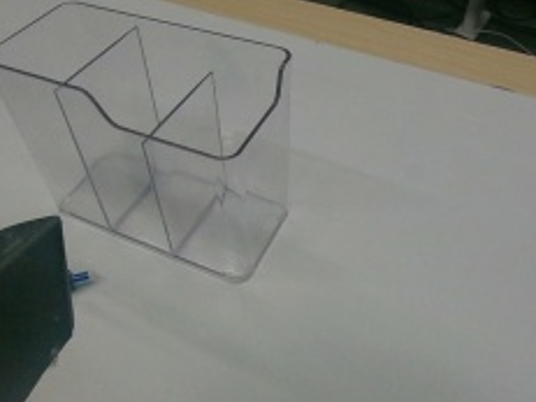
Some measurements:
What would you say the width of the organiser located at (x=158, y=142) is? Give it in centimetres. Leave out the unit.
13.7
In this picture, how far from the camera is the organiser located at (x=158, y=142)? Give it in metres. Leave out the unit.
0.204
